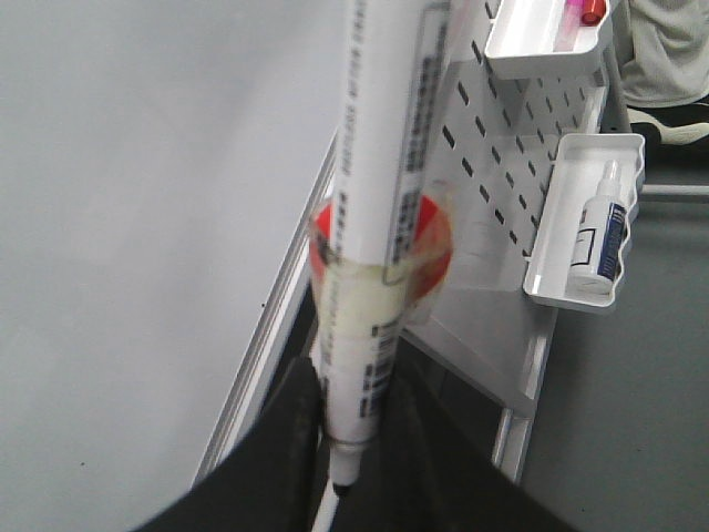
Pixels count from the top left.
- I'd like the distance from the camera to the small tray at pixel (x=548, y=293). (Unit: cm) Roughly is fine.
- Around 55 centimetres.
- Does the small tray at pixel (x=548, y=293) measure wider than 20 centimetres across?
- No.
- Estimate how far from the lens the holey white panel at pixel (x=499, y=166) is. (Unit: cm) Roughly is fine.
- Around 49 centimetres.
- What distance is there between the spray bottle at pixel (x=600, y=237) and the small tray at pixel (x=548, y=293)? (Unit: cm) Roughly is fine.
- Around 7 centimetres.
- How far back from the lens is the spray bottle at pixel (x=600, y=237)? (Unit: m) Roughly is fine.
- Around 0.53 metres.
